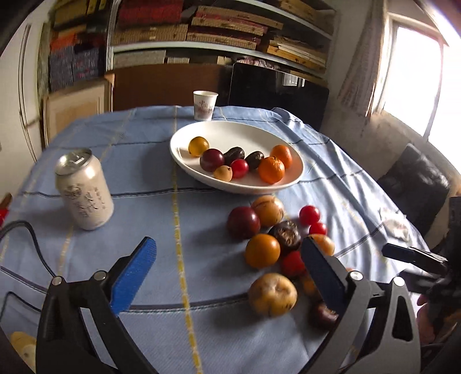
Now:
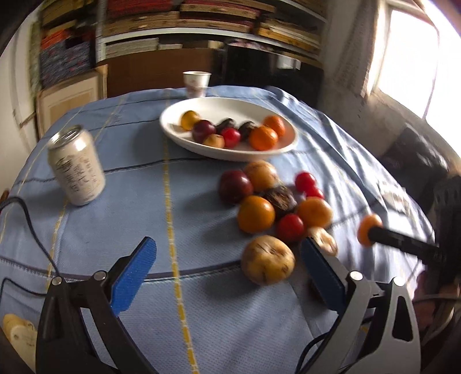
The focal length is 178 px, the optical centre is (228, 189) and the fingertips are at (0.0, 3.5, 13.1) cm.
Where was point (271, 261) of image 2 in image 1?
[276, 299]
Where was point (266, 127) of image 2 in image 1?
[274, 158]
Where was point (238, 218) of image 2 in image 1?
[246, 253]
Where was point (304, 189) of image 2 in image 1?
[308, 222]
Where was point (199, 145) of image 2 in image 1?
[208, 177]
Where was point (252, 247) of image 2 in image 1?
[260, 286]
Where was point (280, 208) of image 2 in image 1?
[285, 245]
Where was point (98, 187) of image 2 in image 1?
[107, 213]
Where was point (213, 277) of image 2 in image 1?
[222, 309]
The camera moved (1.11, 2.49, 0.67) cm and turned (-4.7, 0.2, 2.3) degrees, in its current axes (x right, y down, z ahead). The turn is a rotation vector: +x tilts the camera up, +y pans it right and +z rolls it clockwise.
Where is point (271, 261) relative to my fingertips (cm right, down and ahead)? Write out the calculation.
Match in image 1: (276, 299)
Lens distortion: too large to triangulate
Depth ≈ 12.9 cm
Right of the camera ≈ 3.4 cm
Down from the camera ≈ 5.7 cm
From the fingertips = (right, down, depth) − fingertips = (3.4, 5.7, 12.9) − (0.0, 3.5, 13.1) = (3.4, 2.2, -0.2) cm
Is that point where the fingertips would close? no
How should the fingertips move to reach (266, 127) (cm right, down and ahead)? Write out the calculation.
Match in image 1: (274, 158)
Lens distortion: too large to triangulate
Depth ≈ 27.1 cm
Right of the camera ≈ 6.2 cm
Down from the camera ≈ -10.1 cm
From the fingertips = (right, down, depth) − fingertips = (6.2, -10.1, 27.1) − (0.0, 3.5, 13.1) = (6.2, -13.6, 14.0) cm
Is that point where the fingertips would close? no
